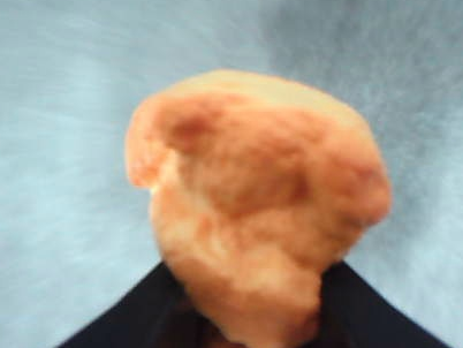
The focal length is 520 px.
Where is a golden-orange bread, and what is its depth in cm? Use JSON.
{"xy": [260, 169], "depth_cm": 8.3}
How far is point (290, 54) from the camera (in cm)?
16.4
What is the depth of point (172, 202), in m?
0.086
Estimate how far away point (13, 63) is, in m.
0.183
